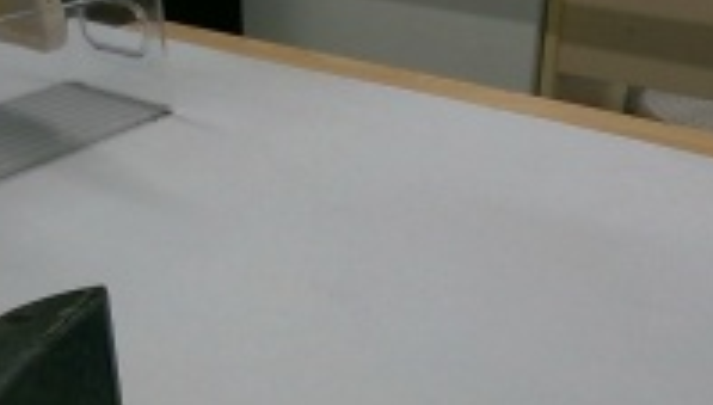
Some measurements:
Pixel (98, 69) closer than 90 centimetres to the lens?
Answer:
Yes
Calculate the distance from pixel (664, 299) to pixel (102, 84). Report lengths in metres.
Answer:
Around 0.314 metres
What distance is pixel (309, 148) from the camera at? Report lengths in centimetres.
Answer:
Around 41.4 centimetres
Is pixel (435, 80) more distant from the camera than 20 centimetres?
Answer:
Yes
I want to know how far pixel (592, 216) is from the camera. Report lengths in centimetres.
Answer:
Around 34.3 centimetres
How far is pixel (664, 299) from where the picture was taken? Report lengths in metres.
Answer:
Around 0.284 metres
